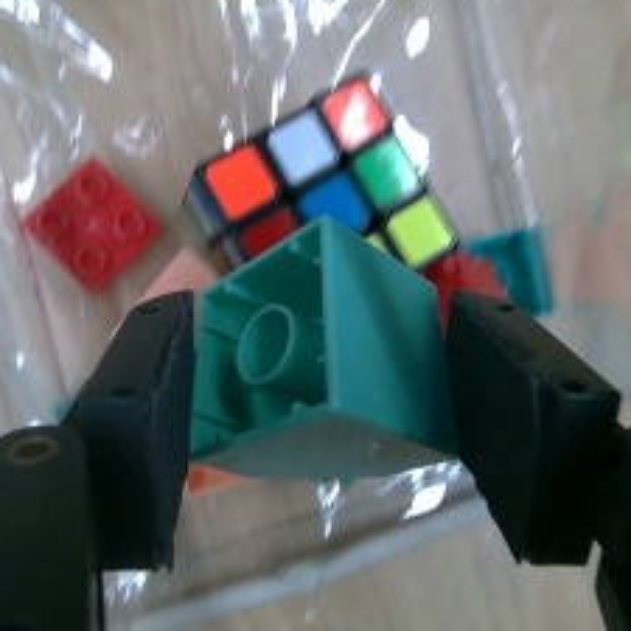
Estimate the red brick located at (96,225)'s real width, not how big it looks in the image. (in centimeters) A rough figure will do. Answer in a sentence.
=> The red brick located at (96,225) is approximately 3 centimeters in width.
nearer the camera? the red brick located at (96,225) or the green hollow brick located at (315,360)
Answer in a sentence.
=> In the depth comparison of the red brick located at (96,225) and the green hollow brick located at (315,360), the closer one is the green hollow brick.
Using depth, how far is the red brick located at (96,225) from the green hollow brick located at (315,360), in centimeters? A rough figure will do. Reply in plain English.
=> Straight-line distance, the red brick located at (96,225) to the green hollow brick located at (315,360): 13 centimeters.
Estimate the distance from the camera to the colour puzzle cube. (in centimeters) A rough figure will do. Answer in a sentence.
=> In camera coordinates, the colour puzzle cube has a depth of 16 centimeters.
